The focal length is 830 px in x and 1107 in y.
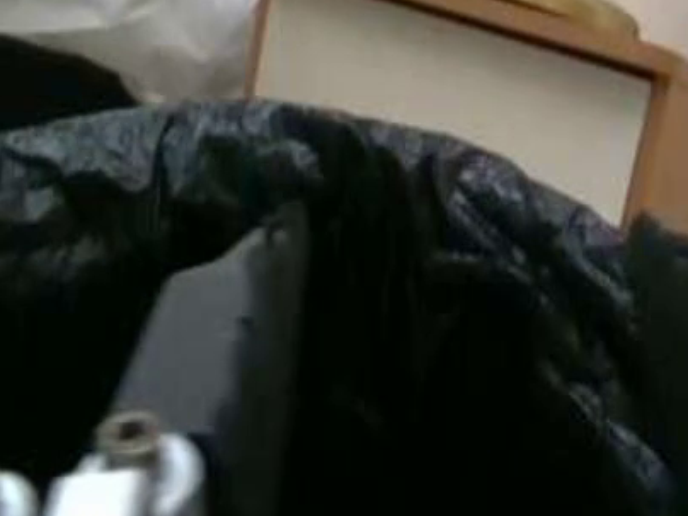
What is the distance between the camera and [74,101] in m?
0.740

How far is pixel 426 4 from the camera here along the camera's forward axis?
65.2 cm

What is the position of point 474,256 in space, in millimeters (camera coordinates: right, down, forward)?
(29, 0, 180)

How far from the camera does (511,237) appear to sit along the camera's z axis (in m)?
0.178

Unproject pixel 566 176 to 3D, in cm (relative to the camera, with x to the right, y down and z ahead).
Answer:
(16.0, -4.3, 58.2)

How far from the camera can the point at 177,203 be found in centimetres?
18.7

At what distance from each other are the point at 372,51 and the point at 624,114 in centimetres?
22.1

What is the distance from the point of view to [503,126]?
614 millimetres

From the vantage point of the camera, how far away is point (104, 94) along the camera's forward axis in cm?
75.9

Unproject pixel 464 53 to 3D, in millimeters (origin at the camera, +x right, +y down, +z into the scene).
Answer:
(94, -118, 634)

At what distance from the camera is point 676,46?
0.863 meters

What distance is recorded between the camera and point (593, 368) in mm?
172

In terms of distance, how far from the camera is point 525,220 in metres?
0.177

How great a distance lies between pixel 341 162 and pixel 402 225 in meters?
0.018

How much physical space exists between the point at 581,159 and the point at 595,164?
0.010 m
